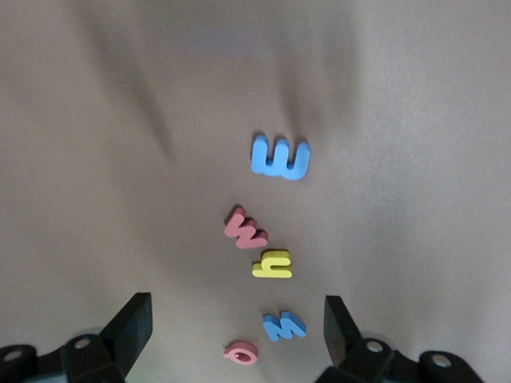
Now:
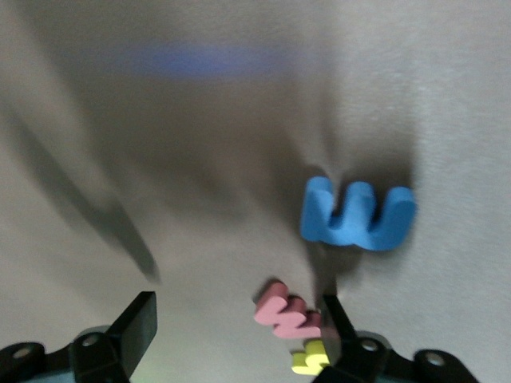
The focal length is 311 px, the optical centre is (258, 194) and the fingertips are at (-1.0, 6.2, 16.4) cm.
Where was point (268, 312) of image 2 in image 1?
[233, 226]
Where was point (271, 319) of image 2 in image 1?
[235, 232]
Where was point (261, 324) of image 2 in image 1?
[228, 236]
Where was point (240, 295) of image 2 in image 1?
[216, 218]
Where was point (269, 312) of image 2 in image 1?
[233, 226]
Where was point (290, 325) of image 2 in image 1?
[247, 237]
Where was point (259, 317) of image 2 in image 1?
[227, 230]
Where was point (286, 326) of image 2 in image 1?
[244, 238]
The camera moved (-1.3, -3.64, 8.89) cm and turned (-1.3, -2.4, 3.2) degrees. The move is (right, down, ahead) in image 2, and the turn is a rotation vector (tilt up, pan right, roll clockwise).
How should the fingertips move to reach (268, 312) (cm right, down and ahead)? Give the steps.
Match in image 1: (233, 226)
Lens distortion: small
Corrected for the turn = (233, 226) rotated by (1.3, 2.4, -3.2) degrees = (248, 220)
Disparity in y = 220 − 312 = -92 px
Pixels from centre = 220 − 194 = 26 px
Depth = (focal length × move down − pixels from centre × move ahead) / disparity = (311 × (-3.64) − 26 × 8.89) / (-92) = (-1132.04 − 231.14) / (-92) = -1363.18 / (-92) = 14.8 cm
Right of the camera = (x − centre x) × depth / focal length = (268 − 258) × 14.8 / 311 = 0.5 cm
Down from the camera = (y − centre y) × depth / focal length = (312 − 194) × 14.8 / 311 = 5.6 cm
Offset = (right, down, depth) − fingertips = (0.5, 5.6, 14.8) − (-1.0, 6.2, 16.4) = (1.5, -0.6, -1.6) cm
Between the fingers? yes
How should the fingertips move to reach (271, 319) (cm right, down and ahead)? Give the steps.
Match in image 1: (235, 232)
Lens distortion: small
Corrected for the turn = (235, 232) rotated by (1.3, 2.4, -3.2) degrees = (250, 226)
Disparity in y = 226 − 319 = -93 px
Pixels from centre = 226 − 194 = 32 px
Depth = (focal length × move down − pixels from centre × move ahead) / disparity = (311 × (-3.64) − 32 × 8.89) / (-93) = (-1132.04 − 284.48) / (-93) = -1416.52 / (-93) = 15.2 cm
Right of the camera = (x − centre x) × depth / focal length = (271 − 258) × 15.2 / 311 = 0.6 cm
Down from the camera = (y − centre y) × depth / focal length = (319 − 194) × 15.2 / 311 = 6.1 cm
Offset = (right, down, depth) − fingertips = (0.6, 6.1, 15.2) − (-1.0, 6.2, 16.4) = (1.6, -0.1, -1.2) cm
Between the fingers? yes
